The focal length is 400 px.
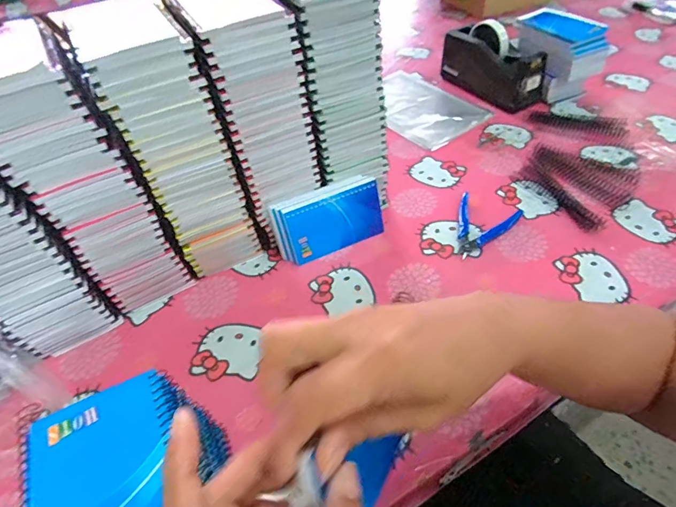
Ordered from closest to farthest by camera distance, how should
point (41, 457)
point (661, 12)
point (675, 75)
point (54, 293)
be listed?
1. point (41, 457)
2. point (54, 293)
3. point (675, 75)
4. point (661, 12)

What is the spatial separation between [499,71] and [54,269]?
76.2 cm

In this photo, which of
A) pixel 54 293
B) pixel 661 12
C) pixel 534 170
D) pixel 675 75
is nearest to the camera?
pixel 54 293

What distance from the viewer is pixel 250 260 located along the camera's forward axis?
21.53 inches

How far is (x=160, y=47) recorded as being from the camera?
0.345 meters

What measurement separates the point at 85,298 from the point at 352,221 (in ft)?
1.072

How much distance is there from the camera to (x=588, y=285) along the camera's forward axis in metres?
0.487

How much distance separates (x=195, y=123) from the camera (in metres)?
0.401

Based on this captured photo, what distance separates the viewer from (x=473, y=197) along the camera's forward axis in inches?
23.36

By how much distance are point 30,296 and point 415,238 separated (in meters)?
0.454

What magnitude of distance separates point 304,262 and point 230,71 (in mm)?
248

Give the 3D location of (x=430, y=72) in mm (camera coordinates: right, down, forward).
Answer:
(201, -393, 874)

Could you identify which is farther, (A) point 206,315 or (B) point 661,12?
(B) point 661,12

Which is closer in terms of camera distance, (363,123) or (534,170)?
(363,123)

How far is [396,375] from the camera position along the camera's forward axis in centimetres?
16.1

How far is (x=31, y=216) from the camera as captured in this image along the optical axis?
1.245ft

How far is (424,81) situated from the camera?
33.55 inches

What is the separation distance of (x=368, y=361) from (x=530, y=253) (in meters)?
0.441

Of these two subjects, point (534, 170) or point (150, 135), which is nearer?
point (150, 135)

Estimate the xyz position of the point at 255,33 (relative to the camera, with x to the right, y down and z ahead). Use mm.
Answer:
(-75, -201, 368)

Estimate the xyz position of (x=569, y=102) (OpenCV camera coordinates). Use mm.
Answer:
(425, -278, 741)

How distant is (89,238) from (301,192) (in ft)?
0.789

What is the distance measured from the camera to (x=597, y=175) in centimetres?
60.9
